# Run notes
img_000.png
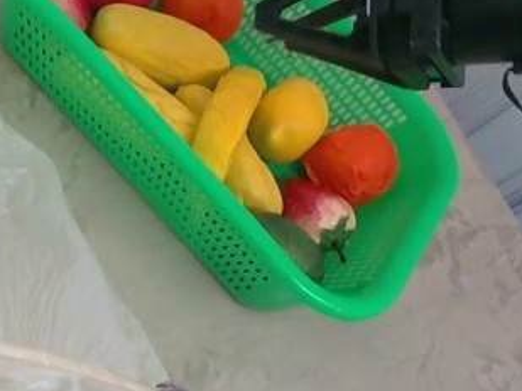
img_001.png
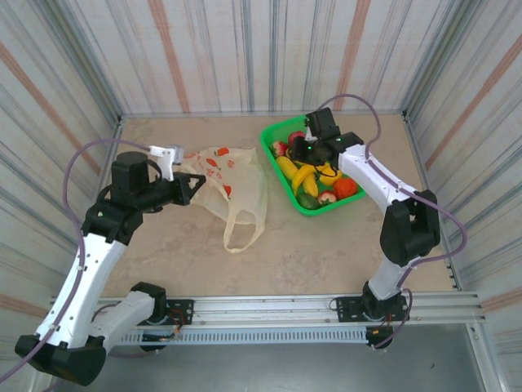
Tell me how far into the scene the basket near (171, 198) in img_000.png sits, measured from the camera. ~45.1 cm
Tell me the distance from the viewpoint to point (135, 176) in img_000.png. ~46.3 cm
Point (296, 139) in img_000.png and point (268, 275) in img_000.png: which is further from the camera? Point (296, 139) in img_000.png
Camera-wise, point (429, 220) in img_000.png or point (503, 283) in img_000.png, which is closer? Point (429, 220) in img_000.png
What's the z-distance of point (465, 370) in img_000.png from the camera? ~60.6 cm
